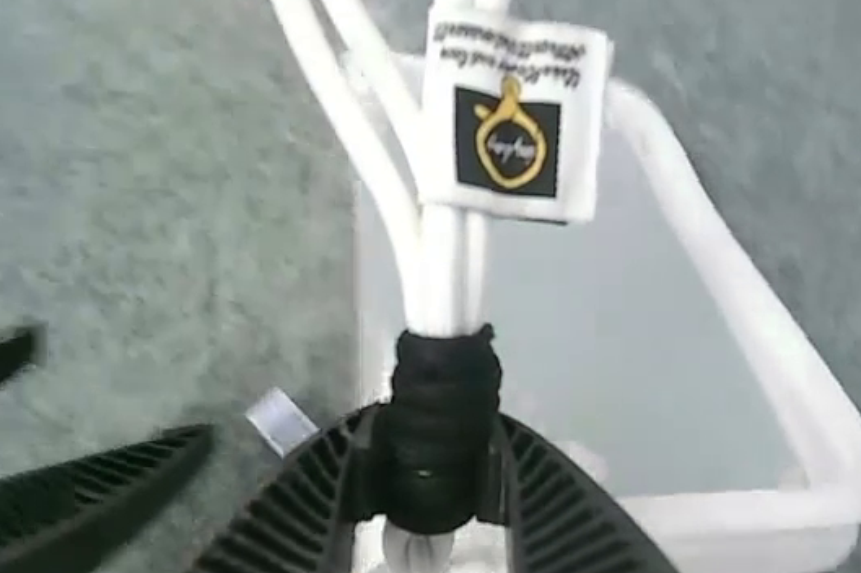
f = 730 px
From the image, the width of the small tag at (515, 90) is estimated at 0.028 m.
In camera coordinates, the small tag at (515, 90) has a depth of 0.113 m.
